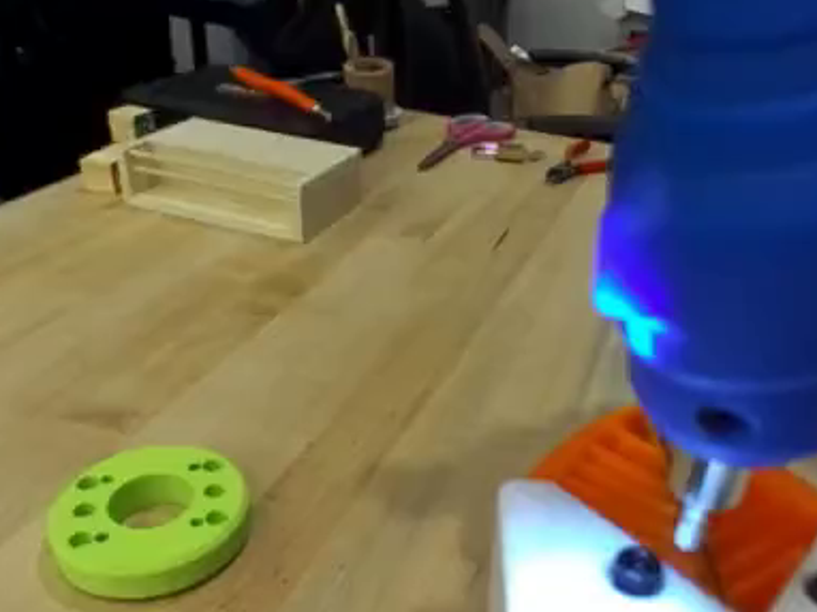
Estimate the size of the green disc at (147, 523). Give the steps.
Actual size ≈ 8.6 cm
Endpoints: (48, 523), (244, 523)
Size in pixels = 244 - 48 = 196 px
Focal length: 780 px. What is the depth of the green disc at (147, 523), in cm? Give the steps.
Depth = focal length · actual size / size in pixels = 780 · 8.6 / 196 = 34.2 cm
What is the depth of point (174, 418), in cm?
45.1
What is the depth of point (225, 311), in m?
0.56
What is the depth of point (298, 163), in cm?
67.4
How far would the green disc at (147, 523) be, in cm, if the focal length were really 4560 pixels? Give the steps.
Depth = focal length · actual size / size in pixels = 4560 · 8.6 / 196 = 200.1 cm
